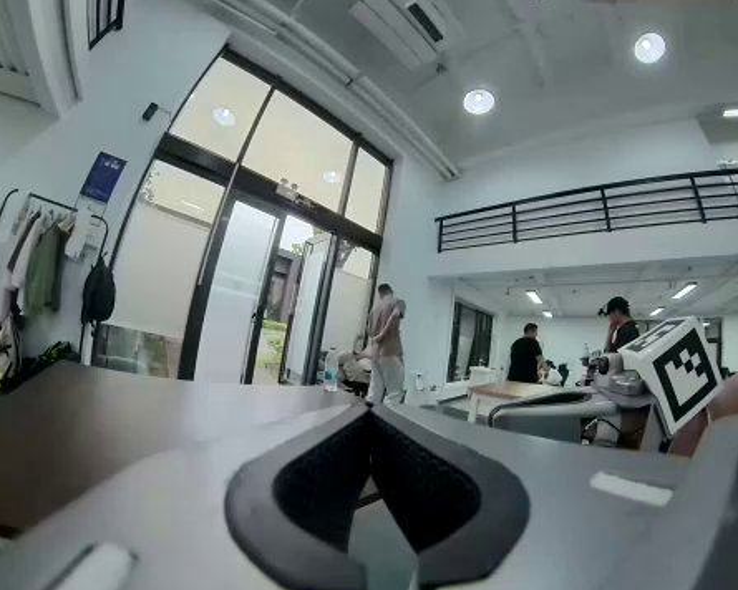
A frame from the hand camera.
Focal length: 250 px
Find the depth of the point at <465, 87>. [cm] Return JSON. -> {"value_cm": 339.5}
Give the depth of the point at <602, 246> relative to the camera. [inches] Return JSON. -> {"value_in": 107.6}
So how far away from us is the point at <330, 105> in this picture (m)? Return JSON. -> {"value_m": 3.369}
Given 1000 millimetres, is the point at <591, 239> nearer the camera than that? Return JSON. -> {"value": false}
